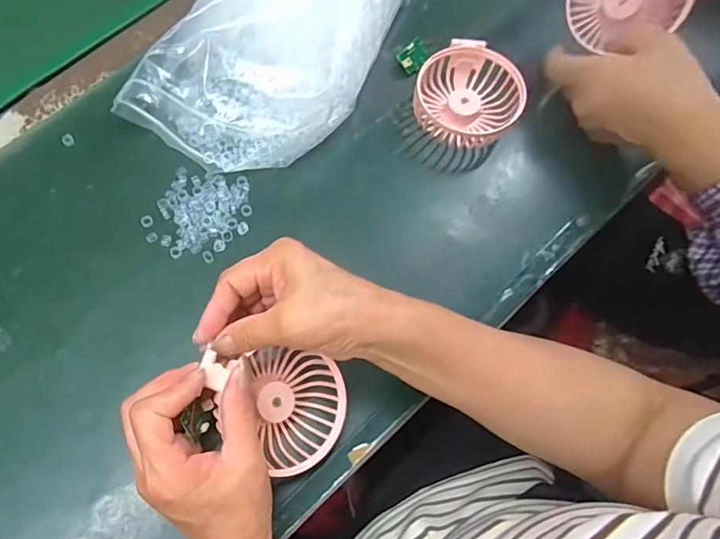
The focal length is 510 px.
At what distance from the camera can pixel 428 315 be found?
31.5 cm

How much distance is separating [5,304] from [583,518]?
16.40 inches

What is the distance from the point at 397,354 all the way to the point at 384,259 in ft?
0.417

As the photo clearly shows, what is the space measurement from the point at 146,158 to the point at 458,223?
27.2 centimetres

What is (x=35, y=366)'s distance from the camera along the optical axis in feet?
1.149

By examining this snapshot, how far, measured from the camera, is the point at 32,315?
14.37 inches

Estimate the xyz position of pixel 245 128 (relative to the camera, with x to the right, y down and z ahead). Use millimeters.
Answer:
(-102, -121, 440)

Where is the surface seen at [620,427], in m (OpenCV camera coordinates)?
(0.154, 0.097, 0.342)

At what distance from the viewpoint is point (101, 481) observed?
1.078ft

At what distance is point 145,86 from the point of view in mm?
397

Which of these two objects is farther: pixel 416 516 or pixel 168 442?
pixel 416 516

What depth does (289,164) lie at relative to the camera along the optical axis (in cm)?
44.5

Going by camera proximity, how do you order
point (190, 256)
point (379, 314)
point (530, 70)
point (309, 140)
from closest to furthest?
point (379, 314) < point (190, 256) < point (309, 140) < point (530, 70)

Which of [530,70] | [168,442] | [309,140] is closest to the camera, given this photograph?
[168,442]

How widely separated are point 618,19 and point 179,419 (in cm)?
48.2

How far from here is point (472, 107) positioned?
47.8 centimetres

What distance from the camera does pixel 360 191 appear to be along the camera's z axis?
17.69 inches

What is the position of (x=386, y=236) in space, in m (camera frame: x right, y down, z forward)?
(0.018, -0.026, 0.435)

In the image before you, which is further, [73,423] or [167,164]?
[167,164]

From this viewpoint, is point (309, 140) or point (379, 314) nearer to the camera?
point (379, 314)

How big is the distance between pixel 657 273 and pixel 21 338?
0.612 metres

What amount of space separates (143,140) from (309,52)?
0.532 ft

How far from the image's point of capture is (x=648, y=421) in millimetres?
345
